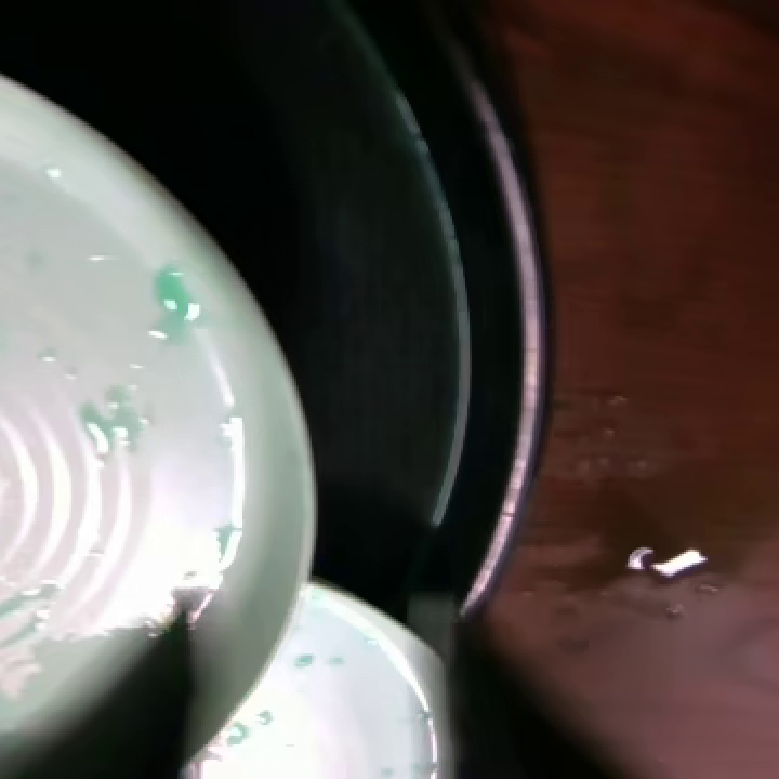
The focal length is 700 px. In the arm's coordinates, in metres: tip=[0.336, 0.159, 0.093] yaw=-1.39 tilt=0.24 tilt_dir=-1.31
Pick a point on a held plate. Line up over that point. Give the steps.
Held plate: at (345, 697)
Spot straight below the gripper: (215, 370)
Error right in the image ≈ 0.033 m
Error up in the image ≈ -0.106 m
Image right, in the arm's axes = (cos(yaw), sin(yaw)) = (cos(-1.39), sin(-1.39)) = (0.180, -0.984)
Image up, in the arm's axes = (-sin(yaw), cos(yaw)) = (0.984, 0.180)
Move = error right × image right + error up × image up = 0.033 × (0.180, -0.984) + (-0.106) × (0.984, 0.180) = (-0.098, -0.052) m
Target = tip + move = (0.336, 0.159) + (-0.098, -0.052) = (0.238, 0.107) m
Distance to move = √((-0.098)² + (-0.052)²) = 0.111 m
Lined up before the move (within 0.02 m)? 0.111 ≥ 0.02, so no
